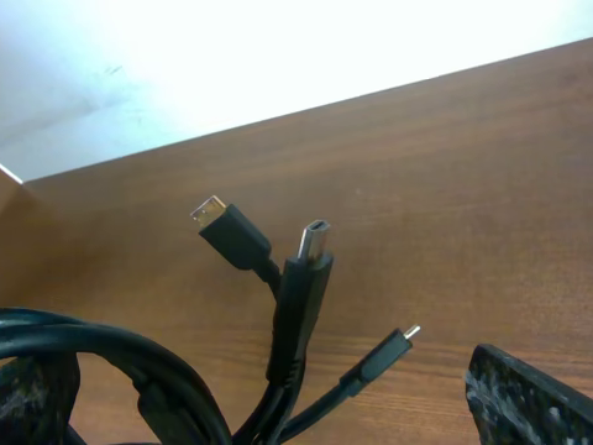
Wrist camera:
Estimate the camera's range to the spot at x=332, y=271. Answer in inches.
I'd estimate 17.7 inches.
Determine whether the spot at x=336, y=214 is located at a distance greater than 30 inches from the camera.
no
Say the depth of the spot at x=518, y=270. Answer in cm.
I'd estimate 37.0 centimeters.
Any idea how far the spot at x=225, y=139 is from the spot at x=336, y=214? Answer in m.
Just about 0.310 meters.
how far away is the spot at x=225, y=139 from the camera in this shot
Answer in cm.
Close to 71.3 centimeters.
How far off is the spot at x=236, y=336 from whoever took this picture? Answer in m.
The depth is 0.450 meters.
